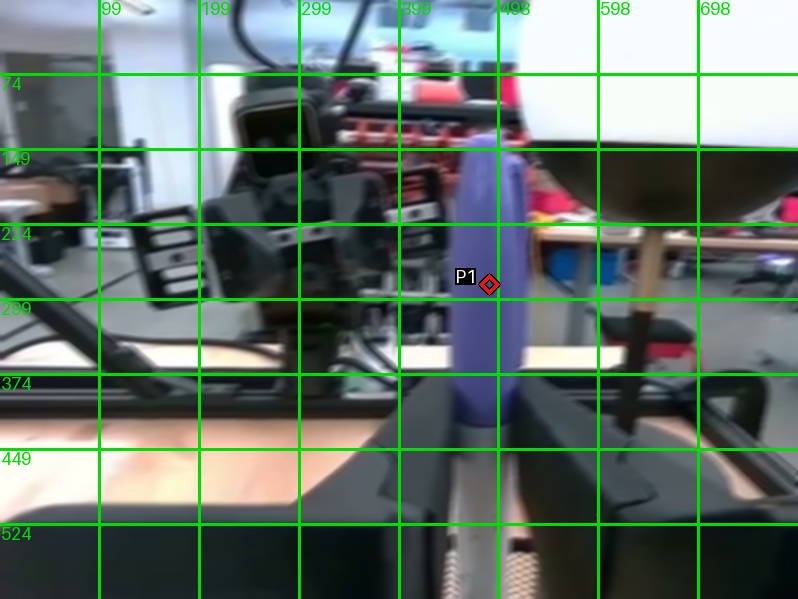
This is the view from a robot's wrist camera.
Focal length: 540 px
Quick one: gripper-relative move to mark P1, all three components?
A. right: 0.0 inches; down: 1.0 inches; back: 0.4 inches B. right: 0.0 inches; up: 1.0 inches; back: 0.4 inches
B
